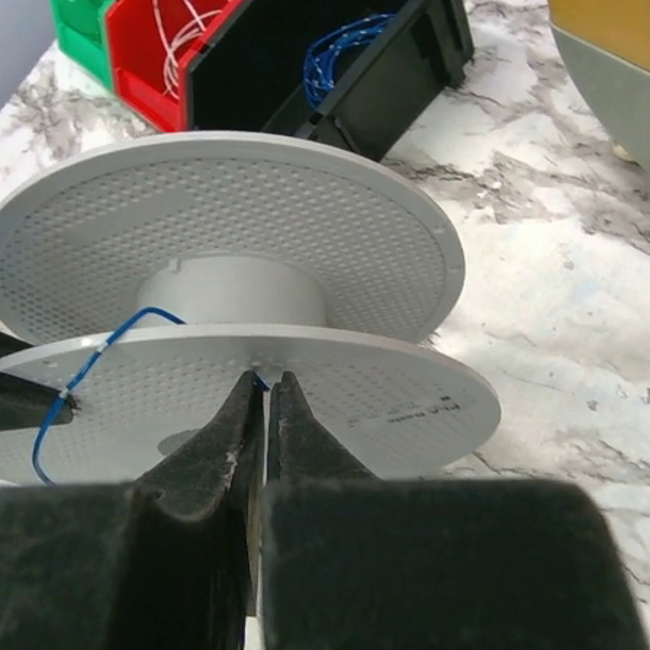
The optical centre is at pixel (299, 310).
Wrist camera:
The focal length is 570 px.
**the fingertips are the origin. camera axes are x right, y down, z forward. where is the grey perforated spool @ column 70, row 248, in centimetres?**
(-6.9, -4.0, 3.8)

